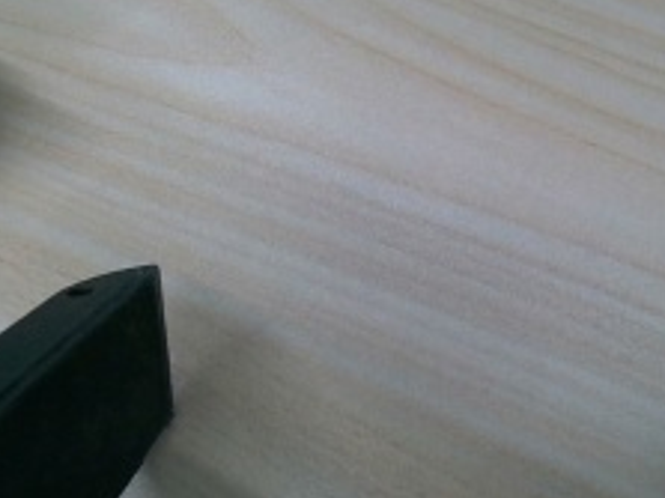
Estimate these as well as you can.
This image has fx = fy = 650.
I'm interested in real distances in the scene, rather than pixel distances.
Pixel (237, 102) lies at a distance from pixel (433, 186) of about 4.2 cm.
Of the two, pixel (559, 79) and pixel (82, 490), the one nearest the camera is pixel (82, 490).
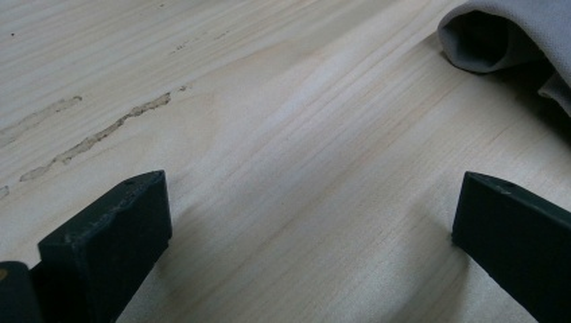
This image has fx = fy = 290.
Pixel (131, 234) lies at a distance from pixel (451, 66) of about 14.3 cm.
Of the two, pixel (131, 234) and pixel (420, 222), the one nearest the camera is pixel (131, 234).
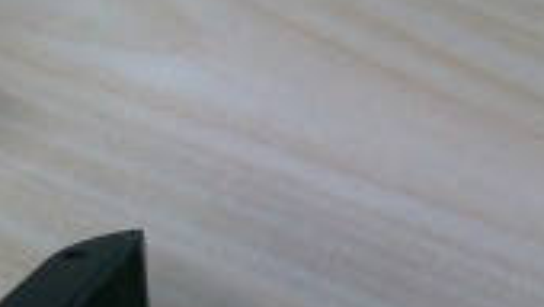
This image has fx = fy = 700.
Pixel (459, 103) lies at a distance from pixel (72, 196) of about 7.1 cm.
Of the two, pixel (408, 171) and pixel (180, 43), the one nearest the camera is pixel (408, 171).
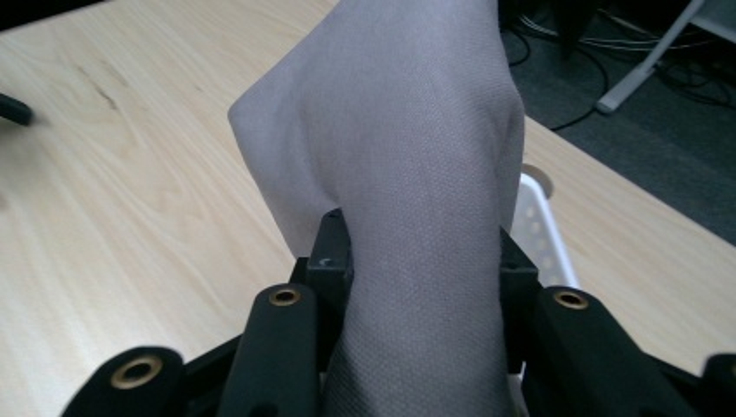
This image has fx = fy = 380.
Pixel (344, 244) lies at a distance from pixel (247, 299) of about 23.3 cm.
Of the two, pixel (162, 226) and pixel (344, 244), the one nearest the camera is pixel (344, 244).
